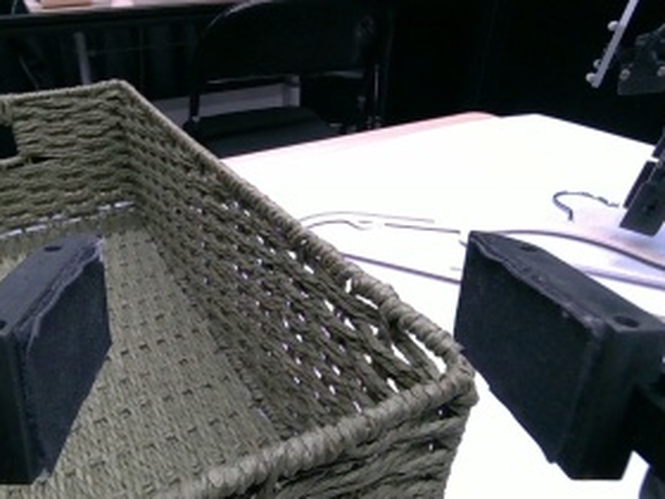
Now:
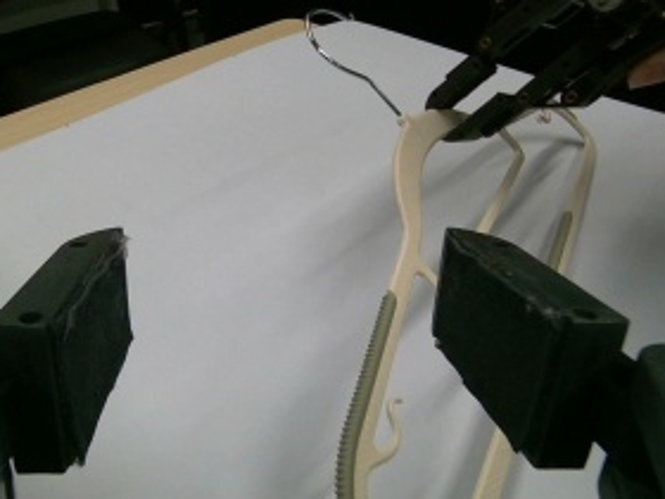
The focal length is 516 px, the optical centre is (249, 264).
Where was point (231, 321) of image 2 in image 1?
[431, 301]
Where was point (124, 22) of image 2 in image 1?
[304, 115]
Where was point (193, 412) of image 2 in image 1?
hidden
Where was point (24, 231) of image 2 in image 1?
hidden
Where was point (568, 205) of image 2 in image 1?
out of view
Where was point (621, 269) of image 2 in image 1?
out of view
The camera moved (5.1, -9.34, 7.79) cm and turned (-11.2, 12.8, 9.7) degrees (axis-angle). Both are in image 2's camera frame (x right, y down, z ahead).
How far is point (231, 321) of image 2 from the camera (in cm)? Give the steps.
Match in image 1: (431, 301)
Lens distortion: small
Without the rotation = (431, 301) rotated by (11.2, -12.8, -9.7) degrees = (305, 180)
Shift in y = 180 - 321 = -141 px
Pixels from centre = 180 - 264 = -84 px
Depth = (focal length * move down - pixels from centre * move ahead) / shift = (516 * (-9.34) - (-84) * 7.79) / (-141) = (-4819.44 - (-654.36)) / (-141) = -4165.08 / (-141) = 29.5 cm
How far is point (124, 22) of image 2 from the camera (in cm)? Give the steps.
Match in image 1: (304, 115)
Lens distortion: small
Without the rotation = (304, 115) rotated by (11.2, -12.8, -9.7) degrees = (151, -2)
Shift in x = 151 - 124 = 27 px
Pixels from centre = 151 - 249 = -98 px
Depth = (focal length * move right - pixels from centre * move ahead) / shift = (516 * 5.1 - (-98) * 7.79) / 27 = (2631.6 - (-763.42)) / 27 = 3395.02 / 27 = 125.7 cm
